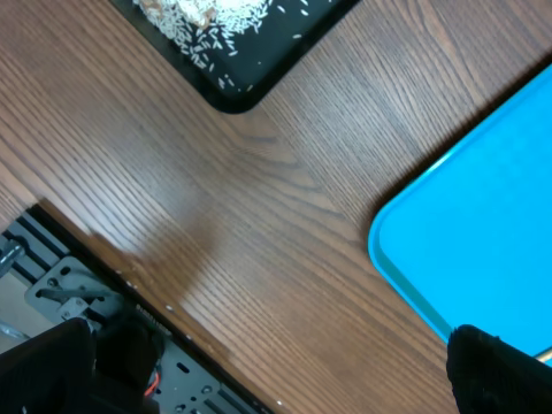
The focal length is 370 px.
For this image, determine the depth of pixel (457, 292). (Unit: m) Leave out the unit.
0.383
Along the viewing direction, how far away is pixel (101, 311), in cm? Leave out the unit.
34.2
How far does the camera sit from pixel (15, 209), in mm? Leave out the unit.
346
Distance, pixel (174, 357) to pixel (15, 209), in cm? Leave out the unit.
20.5
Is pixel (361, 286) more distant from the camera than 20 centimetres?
yes
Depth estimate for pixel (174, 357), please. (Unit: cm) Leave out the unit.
36.4
